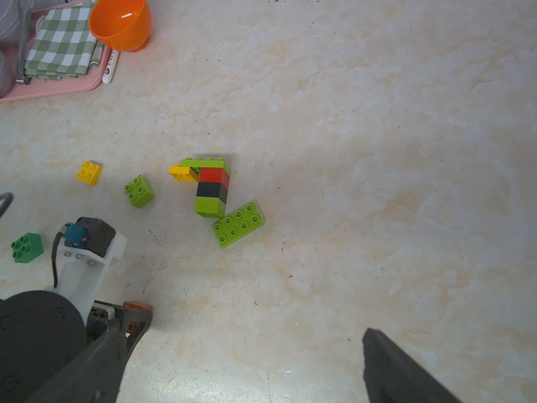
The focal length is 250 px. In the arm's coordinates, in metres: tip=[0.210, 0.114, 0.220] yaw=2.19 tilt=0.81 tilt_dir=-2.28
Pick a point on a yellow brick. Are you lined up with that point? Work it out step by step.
Yellow brick: at (89, 173)
Where the gripper would land if it went straight down: (290, 300)
Offset right in the image ~ -0.311 m
Offset up in the image ~ 0.171 m
Image right, in the arm's axes = (cos(yaw), sin(yaw)) = (cos(2.19), sin(2.19)) = (-0.580, 0.814)
Image up, in the arm's axes = (-sin(yaw), cos(yaw)) = (-0.814, -0.580)
Move = offset right * image right + offset up * image up = -0.311 * (-0.580, 0.814) + 0.171 * (-0.814, -0.580) = (0.041, -0.352) m
Target = tip + move = (0.210, 0.114) + (0.041, -0.352) = (0.251, -0.238) m
Distance to move = sqrt(0.041**2 + (-0.352)**2) = 0.354 m
Lined up (within 0.02 m)? 0.354 >= 0.02, so no
